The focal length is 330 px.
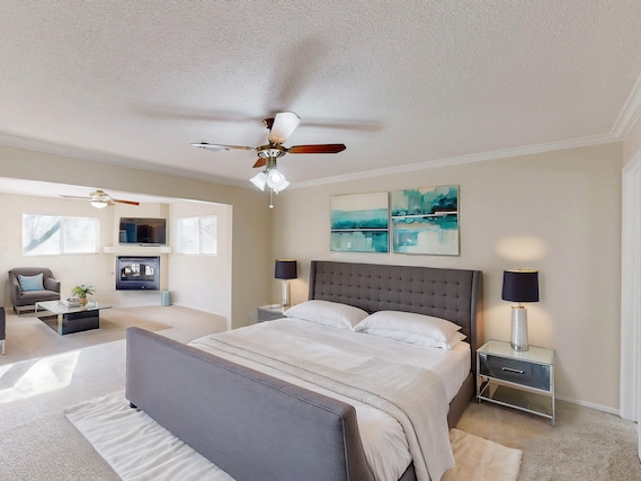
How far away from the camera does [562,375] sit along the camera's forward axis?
3.29m

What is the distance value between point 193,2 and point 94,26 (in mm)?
525

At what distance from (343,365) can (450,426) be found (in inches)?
38.5

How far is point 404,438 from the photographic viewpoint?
1.87 meters

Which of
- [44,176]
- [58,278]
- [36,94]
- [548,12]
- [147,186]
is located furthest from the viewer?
[58,278]

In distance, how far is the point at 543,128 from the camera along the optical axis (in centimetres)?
290

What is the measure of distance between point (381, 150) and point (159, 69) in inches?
88.9

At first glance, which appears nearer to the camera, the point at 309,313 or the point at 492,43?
the point at 492,43

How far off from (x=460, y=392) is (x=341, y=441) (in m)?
1.91

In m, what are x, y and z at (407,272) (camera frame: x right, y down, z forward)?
(1.03, 0.38, 4.03)

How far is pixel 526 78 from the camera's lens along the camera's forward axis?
6.66 feet

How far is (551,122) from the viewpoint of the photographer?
9.02 ft

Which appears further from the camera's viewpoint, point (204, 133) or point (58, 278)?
point (58, 278)

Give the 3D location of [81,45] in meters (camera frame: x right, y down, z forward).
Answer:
(-1.20, -0.98, 1.62)

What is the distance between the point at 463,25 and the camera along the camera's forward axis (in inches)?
60.6

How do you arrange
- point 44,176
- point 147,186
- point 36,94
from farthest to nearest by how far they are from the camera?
1. point 147,186
2. point 44,176
3. point 36,94

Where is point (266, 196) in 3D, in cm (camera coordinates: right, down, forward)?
(-93, -75, 562)

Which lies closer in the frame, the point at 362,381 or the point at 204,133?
the point at 362,381

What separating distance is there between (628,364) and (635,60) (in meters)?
2.50

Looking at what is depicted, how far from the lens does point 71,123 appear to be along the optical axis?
104 inches

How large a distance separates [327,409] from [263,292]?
4159 millimetres

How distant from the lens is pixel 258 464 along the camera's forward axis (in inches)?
69.9

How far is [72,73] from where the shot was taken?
188 centimetres
